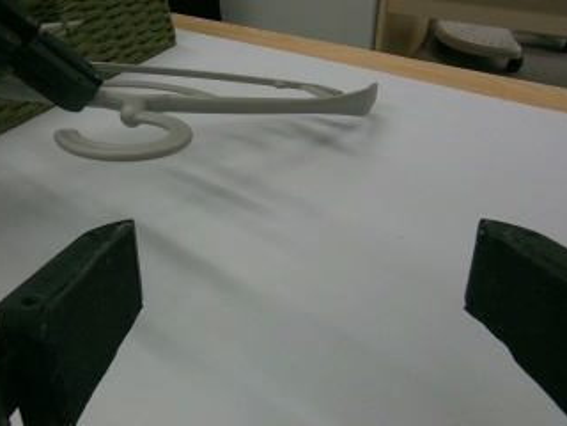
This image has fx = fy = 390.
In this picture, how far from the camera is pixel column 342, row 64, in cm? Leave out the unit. 45.5
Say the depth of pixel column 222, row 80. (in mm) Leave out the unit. 443
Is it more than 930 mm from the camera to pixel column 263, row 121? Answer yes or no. no
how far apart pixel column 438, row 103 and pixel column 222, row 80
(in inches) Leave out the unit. 9.3
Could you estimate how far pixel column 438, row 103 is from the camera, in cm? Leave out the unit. 38.2
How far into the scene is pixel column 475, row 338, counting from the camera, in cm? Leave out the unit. 21.2
